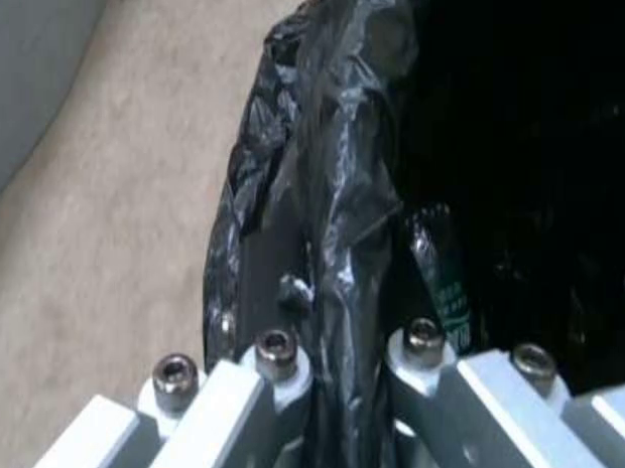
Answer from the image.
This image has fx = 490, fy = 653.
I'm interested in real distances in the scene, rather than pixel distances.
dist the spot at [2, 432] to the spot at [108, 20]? Looks like 23.4 in.
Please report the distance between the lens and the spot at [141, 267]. Approximately 22.8 in.
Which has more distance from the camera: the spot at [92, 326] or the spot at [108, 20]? Farther: the spot at [108, 20]
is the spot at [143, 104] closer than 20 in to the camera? No.
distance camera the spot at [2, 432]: Roughly 19.4 in from the viewpoint.
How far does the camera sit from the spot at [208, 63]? It's about 29.9 in away.
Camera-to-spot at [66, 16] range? Depth: 30.1 in.
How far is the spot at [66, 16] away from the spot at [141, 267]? 16.0 in or so.
